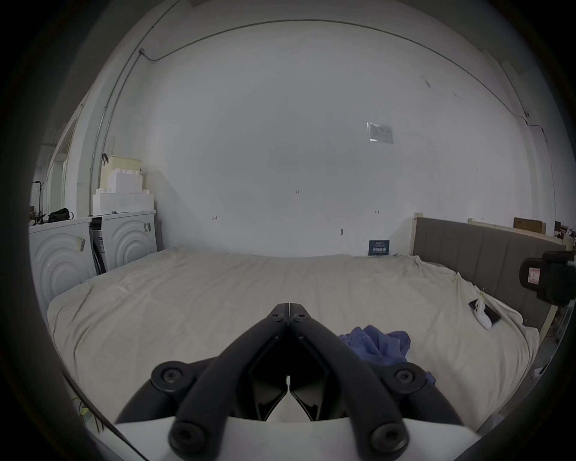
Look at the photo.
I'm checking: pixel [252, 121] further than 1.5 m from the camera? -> No.
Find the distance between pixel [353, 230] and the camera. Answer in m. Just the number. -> 1.190
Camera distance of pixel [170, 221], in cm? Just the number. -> 131.7
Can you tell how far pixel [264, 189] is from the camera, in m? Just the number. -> 1.205
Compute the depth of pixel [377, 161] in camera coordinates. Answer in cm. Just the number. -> 110.1
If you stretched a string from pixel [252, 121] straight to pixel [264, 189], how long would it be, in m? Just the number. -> 0.567
